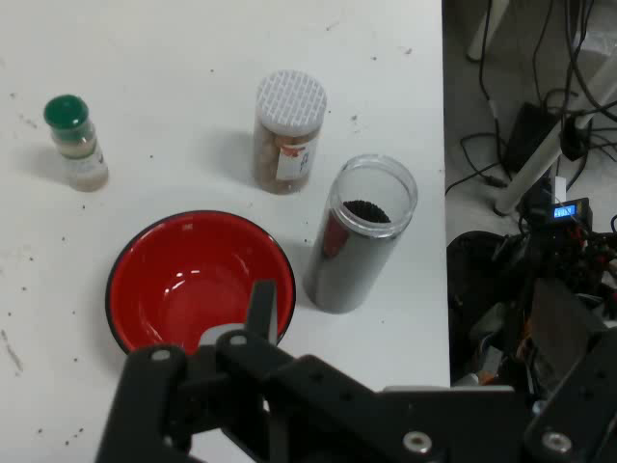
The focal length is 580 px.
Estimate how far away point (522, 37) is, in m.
1.582
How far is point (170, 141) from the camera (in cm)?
63.1
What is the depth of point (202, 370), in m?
0.134
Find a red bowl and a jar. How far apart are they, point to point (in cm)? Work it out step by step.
Red bowl: at (180, 280), depth ≈ 54.9 cm
Jar: at (290, 96), depth ≈ 52.9 cm
Difference across the image ≈ 19.8 cm
Depth difference = 54.9 - 52.9 = 2.0 cm
Straight-line distance = √(difference across the image² + depth difference²) = √(19.8² + 2.0²) = 19.9 cm
